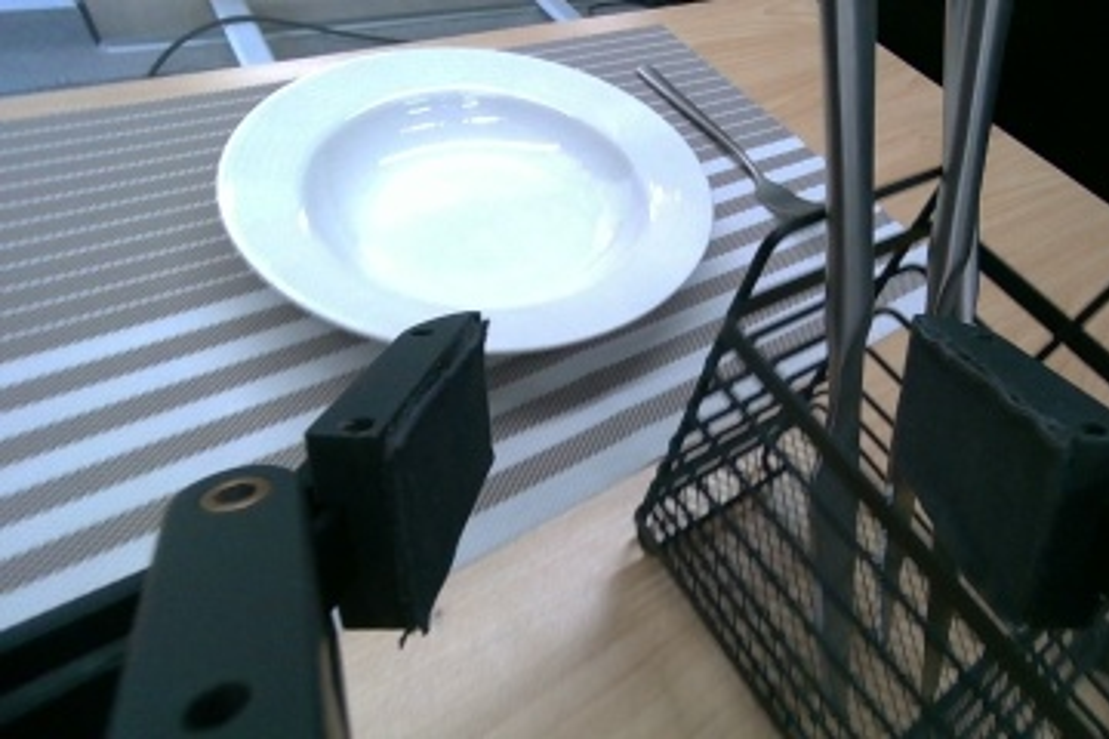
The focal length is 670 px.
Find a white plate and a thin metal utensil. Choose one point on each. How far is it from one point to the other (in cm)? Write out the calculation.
White plate: pixel (451, 180), depth ≈ 33.4 cm
Thin metal utensil: pixel (780, 201), depth ≈ 38.6 cm
Gap in the image plane ≈ 17.5 cm
Depth gap = 38.6 - 33.4 = 5.2 cm
Straight-line distance = sqrt(gap in the image plane^2 + depth gap^2) = sqrt(17.5^2 + 5.2^2) = 18.3 cm
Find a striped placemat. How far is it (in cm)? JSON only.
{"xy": [174, 374], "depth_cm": 25.0}
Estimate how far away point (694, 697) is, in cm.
21.3
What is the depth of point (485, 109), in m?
0.353
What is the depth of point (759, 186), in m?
0.391
